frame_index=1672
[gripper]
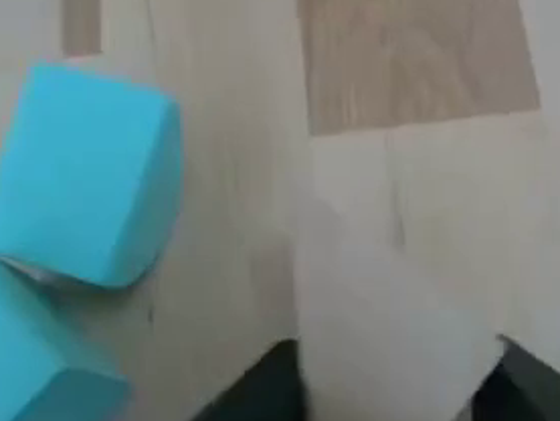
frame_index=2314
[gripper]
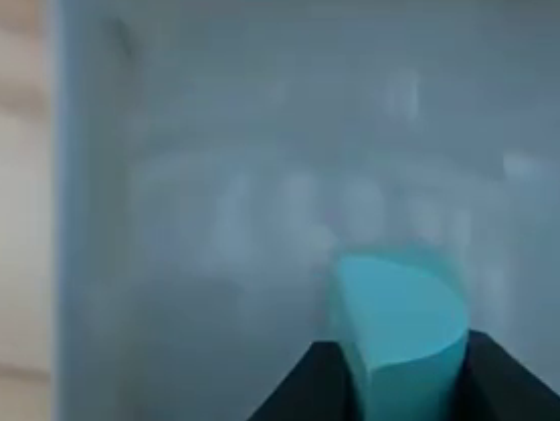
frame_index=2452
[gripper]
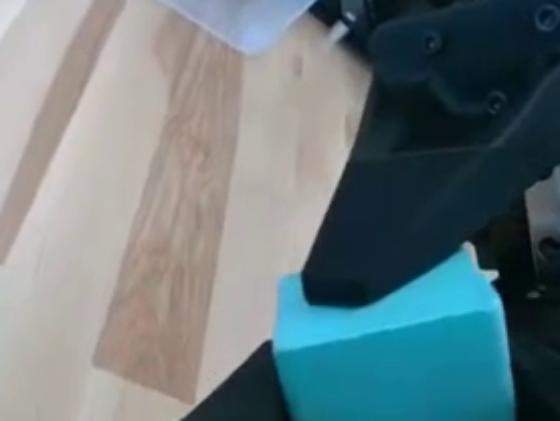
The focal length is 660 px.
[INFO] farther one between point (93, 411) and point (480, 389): Point (93, 411)
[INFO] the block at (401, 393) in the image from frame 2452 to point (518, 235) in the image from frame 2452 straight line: 79 mm
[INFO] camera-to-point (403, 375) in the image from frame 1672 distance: 98 mm
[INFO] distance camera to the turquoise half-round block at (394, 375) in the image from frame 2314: 84 mm
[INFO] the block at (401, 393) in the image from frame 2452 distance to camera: 84 mm
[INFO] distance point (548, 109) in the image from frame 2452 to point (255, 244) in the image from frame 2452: 276 mm
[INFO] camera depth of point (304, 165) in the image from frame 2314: 173 mm
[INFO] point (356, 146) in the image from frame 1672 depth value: 130 mm
